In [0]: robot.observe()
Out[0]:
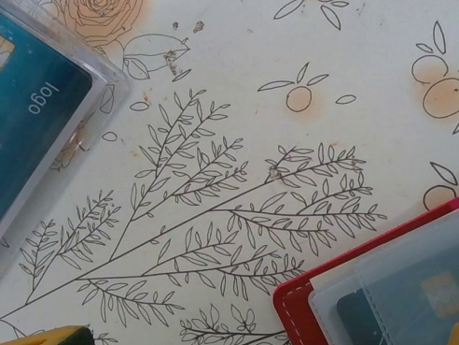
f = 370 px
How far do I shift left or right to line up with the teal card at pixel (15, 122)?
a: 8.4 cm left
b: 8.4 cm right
a
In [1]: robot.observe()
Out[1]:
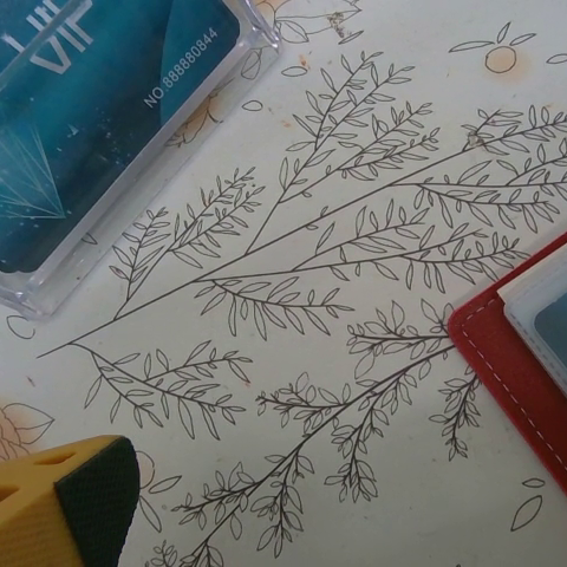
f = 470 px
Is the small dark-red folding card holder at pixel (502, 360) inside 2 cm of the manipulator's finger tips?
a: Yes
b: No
b
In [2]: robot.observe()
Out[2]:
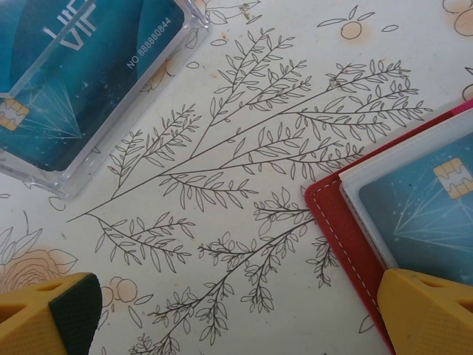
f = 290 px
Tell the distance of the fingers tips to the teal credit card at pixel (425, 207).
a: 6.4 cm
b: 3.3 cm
a
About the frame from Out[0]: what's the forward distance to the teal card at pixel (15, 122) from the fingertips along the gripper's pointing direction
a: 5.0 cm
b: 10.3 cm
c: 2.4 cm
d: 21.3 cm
a
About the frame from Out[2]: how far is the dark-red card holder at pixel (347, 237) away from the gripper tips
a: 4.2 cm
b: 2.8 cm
a
